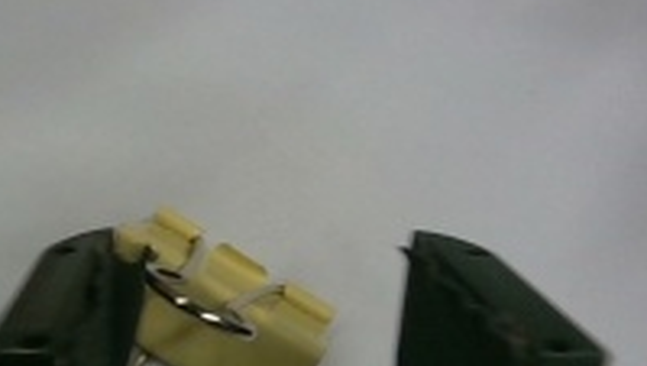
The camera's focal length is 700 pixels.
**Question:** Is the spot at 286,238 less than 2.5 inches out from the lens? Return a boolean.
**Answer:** False

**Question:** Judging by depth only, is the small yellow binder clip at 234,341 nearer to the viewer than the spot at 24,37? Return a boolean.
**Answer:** True

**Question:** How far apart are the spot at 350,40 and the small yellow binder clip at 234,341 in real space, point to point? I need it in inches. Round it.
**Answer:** 4 inches.

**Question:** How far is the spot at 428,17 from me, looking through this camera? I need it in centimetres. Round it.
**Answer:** 22 centimetres.

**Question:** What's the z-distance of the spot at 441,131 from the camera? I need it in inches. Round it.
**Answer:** 8 inches.

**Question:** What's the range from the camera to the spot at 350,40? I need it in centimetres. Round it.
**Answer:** 20 centimetres.

